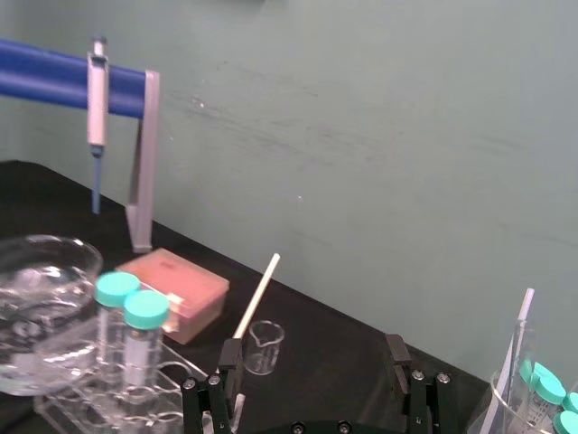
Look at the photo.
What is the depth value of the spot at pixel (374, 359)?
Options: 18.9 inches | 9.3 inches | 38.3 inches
18.9 inches
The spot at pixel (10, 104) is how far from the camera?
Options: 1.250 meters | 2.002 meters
1.250 meters
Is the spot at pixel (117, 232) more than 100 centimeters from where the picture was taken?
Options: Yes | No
No
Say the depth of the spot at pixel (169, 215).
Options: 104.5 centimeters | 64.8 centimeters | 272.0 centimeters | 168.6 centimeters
104.5 centimeters
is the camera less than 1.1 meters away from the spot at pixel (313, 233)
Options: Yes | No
Yes
